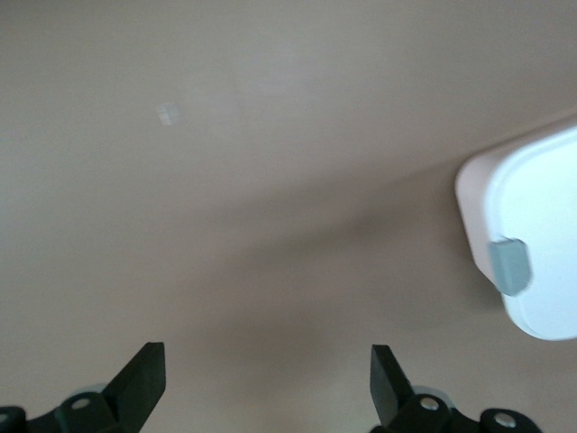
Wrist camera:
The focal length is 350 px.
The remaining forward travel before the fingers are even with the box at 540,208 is 208 millimetres.
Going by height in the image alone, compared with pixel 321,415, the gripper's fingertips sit higher.
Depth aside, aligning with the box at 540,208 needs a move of 273 millimetres right and 56 millimetres up.
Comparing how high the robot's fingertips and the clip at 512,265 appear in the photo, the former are lower.
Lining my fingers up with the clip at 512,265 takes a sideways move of 252 millimetres right.
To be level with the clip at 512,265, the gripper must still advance 216 millimetres.
